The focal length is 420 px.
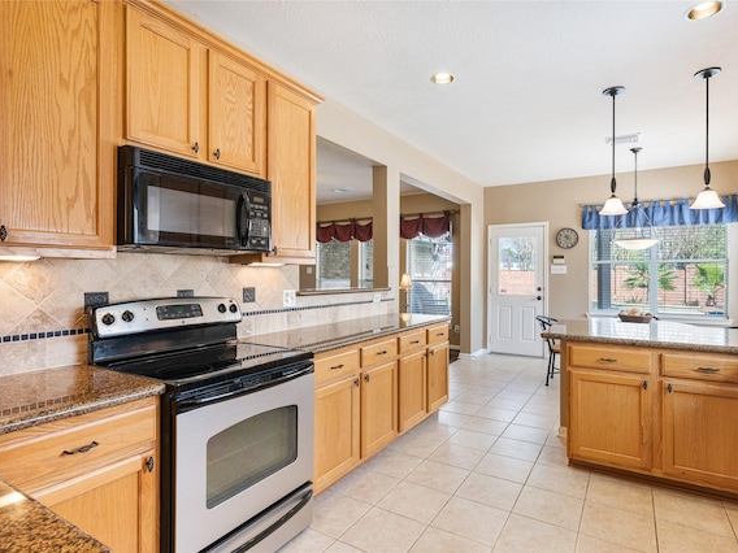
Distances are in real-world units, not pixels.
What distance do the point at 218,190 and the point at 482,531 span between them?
6.87 ft

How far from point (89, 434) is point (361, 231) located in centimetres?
615

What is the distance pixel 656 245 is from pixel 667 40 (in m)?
3.68

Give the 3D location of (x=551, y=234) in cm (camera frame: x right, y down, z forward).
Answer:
(263, -61, 598)

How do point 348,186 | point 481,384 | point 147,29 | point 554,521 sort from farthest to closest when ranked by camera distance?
point 348,186, point 481,384, point 554,521, point 147,29

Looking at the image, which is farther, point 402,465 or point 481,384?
point 481,384

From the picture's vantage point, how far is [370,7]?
220cm

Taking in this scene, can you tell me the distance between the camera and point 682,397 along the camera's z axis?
2330 mm

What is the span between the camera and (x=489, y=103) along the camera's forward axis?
11.0 feet

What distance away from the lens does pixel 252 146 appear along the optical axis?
7.38 ft

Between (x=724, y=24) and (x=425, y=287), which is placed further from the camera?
(x=425, y=287)

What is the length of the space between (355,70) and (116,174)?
179 centimetres

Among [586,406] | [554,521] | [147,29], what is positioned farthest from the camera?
[586,406]

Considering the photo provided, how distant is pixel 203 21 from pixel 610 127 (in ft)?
11.5

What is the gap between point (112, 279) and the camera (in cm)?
196

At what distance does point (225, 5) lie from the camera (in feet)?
7.33

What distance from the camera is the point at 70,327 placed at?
182cm

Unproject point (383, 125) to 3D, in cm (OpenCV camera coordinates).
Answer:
(14, -138, 386)

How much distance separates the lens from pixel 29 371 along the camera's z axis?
169 cm

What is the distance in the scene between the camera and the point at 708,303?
5046mm

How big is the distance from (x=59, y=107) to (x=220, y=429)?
4.22 feet

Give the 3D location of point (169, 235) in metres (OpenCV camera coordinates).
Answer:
(-0.83, -0.17, 1.81)
